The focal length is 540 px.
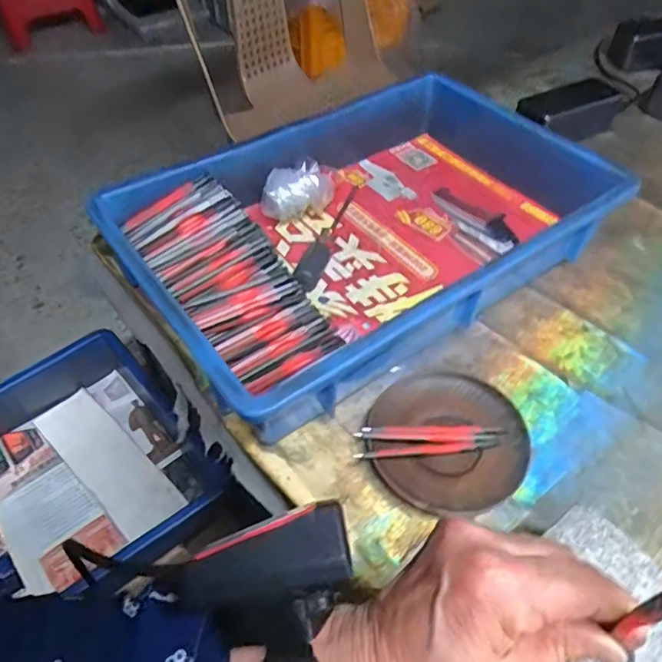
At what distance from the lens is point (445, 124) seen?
2.146ft

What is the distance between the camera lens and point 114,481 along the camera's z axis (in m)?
0.62

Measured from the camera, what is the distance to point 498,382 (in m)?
0.44

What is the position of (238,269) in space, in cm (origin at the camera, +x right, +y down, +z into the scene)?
(-8.0, -5.3, 46.6)

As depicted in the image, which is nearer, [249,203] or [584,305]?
[584,305]

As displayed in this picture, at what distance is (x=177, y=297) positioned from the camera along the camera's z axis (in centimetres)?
45.3

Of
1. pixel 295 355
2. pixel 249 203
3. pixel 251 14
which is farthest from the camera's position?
pixel 251 14

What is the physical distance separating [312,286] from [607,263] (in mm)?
297

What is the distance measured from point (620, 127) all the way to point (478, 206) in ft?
0.95

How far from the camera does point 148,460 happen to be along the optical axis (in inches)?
25.16

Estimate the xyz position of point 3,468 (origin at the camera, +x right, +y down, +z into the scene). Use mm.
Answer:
(-380, 160, 627)

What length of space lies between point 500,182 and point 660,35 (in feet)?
1.26

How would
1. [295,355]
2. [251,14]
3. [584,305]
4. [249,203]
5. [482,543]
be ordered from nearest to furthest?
[482,543] < [295,355] < [584,305] < [249,203] < [251,14]

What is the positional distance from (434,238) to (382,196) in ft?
0.27

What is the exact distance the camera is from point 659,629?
0.27 meters

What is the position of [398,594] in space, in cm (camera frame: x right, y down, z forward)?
(2.8, 10.7, 21.9)

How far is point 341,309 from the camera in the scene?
48.7 centimetres

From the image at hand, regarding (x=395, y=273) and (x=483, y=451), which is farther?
(x=395, y=273)

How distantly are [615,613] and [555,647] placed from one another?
27 mm

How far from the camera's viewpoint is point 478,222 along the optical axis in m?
0.56

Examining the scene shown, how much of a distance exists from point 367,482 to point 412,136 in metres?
0.46

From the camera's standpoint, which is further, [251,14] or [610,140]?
[251,14]

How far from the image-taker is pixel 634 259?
543mm
